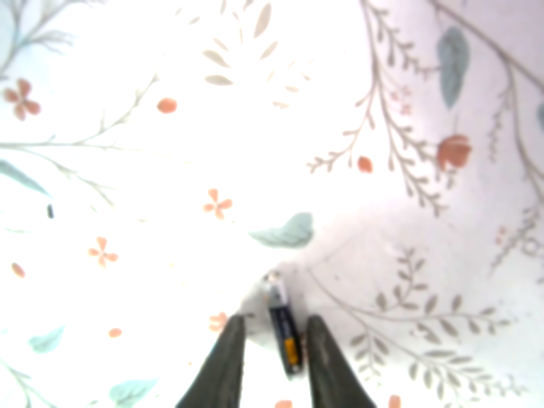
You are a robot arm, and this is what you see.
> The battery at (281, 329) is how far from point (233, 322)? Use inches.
0.8 inches
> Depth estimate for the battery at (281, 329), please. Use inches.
3.7 inches
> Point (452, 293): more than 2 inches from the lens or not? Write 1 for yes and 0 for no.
1
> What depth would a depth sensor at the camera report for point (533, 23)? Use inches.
2.8 inches
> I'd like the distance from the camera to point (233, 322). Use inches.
3.5 inches
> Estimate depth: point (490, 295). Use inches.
3.5 inches
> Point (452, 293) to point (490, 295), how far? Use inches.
0.6 inches
